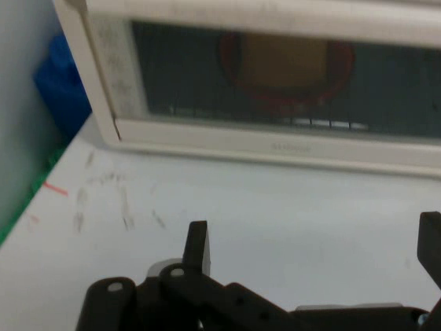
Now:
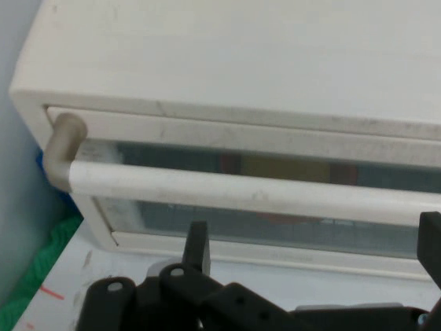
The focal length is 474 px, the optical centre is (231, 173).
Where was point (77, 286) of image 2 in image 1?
[80, 182]
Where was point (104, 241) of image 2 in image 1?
[107, 135]
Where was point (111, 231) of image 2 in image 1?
[114, 118]
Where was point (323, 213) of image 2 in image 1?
[330, 30]
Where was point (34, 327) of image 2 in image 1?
[39, 219]
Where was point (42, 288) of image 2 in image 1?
[45, 184]
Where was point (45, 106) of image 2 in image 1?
out of view
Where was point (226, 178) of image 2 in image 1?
out of view
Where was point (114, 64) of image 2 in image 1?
out of view
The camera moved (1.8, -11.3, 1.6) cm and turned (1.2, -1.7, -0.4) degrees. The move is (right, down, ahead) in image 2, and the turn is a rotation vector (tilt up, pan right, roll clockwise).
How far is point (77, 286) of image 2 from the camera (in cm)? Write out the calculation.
In image 1: (80, 182)
Lens distortion: small
Corrected for the turn = (80, 182) rotated by (-1.2, 1.7, 0.4) degrees = (95, 191)
Parallax in y = 191 − 286 = -95 px
Pixels from centre = 191 − 173 = 18 px
Depth = (focal length × move down − pixels from centre × move ahead) / parallax = (474 × (-11.3) − 18 × 1.6) / (-95) = (-5356.2 − 28.8) / (-95) = -5385 / (-95) = 56.7 cm
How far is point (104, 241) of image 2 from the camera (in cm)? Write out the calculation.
In image 1: (107, 135)
Lens distortion: small
Corrected for the turn = (107, 135) rotated by (-1.2, 1.7, 0.4) degrees = (122, 144)
Parallax in y = 144 − 241 = -97 px
Pixels from centre = 144 − 173 = -29 px
Depth = (focal length × move down − pixels from centre × move ahead) / parallax = (474 × (-11.3) − (-29) × 1.6) / (-97) = (-5356.2 − (-46.4)) / (-97) = -5309.8 / (-97) = 54.7 cm
